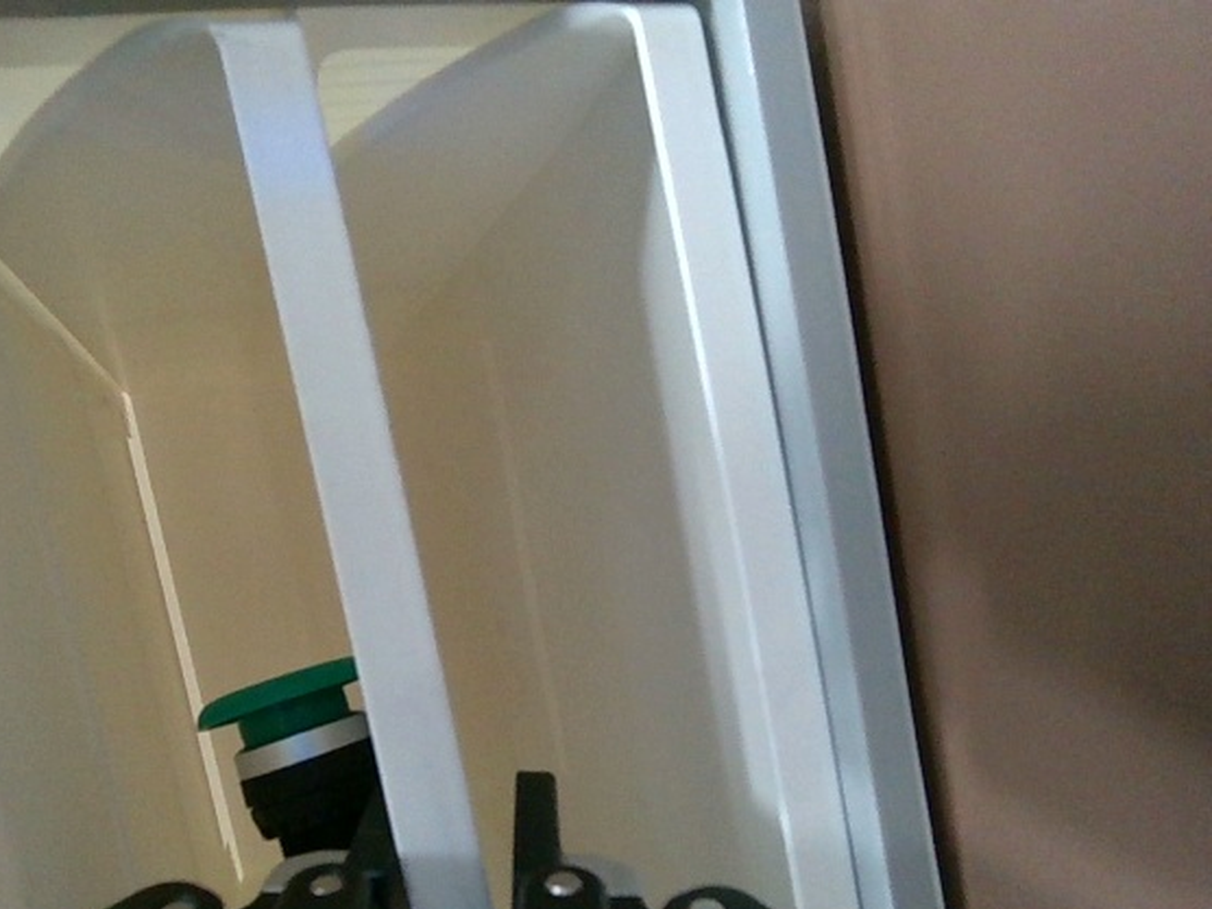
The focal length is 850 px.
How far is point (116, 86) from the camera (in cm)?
12.8
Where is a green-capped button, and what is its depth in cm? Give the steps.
Location: (284, 707)
Edges: (272, 681), (290, 734)
Apparent span = √((290 - 272)² + (734 - 681)²) = 56 px
True span ≈ 1.3 cm
Distance = focal length × true span / apparent span = 850 × 1.3 / 56 = 19.7 cm
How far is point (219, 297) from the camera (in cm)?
26.0
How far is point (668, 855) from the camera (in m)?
0.205
